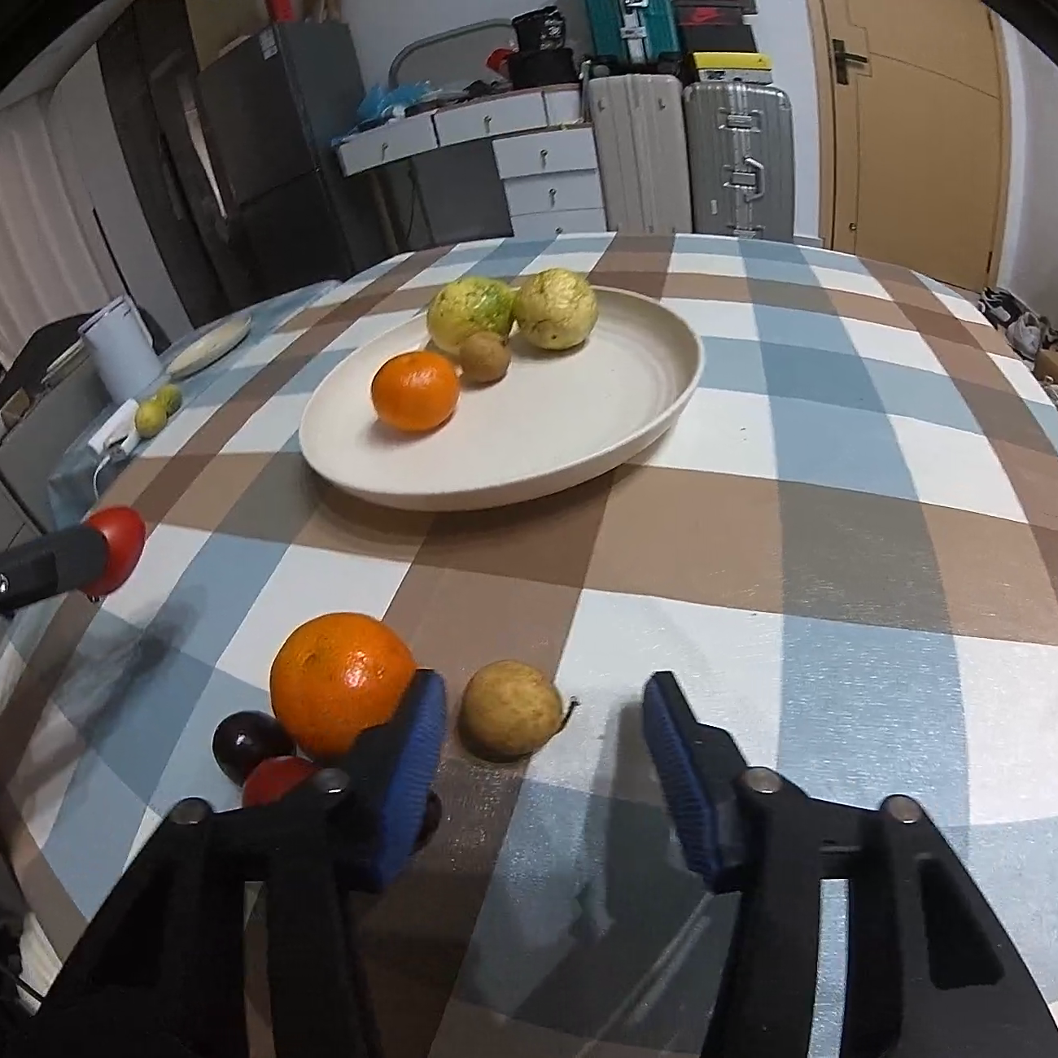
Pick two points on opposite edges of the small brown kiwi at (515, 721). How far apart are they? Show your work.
Physical span ≈ 2.6 cm
Endpoints: (472, 676), (541, 748)
Apparent span = sqrt((541 - 472)^2 + (748 - 676)^2) = 100 px
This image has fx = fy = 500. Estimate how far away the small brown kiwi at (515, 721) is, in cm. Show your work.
Distance from the camera = focal length * physical span / apparent span = 500 * 2.6 / 100 = 13.0 cm
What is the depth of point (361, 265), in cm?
177.0
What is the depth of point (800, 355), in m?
0.243
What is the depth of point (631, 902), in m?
0.100
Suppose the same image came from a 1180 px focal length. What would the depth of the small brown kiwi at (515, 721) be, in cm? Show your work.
Distance from the camera = focal length * physical span / apparent span = 1180 * 2.6 / 100 = 30.7 cm
